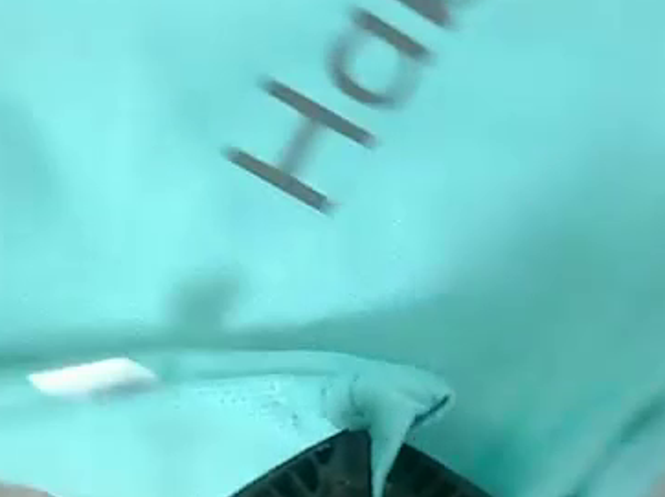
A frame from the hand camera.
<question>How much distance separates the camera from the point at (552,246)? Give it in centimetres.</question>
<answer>14.1</answer>
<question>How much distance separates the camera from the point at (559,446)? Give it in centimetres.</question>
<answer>14.8</answer>
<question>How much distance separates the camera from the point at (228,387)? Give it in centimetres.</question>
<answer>14.7</answer>
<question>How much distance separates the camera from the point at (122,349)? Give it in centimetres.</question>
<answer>15.1</answer>
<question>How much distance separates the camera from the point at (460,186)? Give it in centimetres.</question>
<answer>14.1</answer>
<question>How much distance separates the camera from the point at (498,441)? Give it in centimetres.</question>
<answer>14.9</answer>
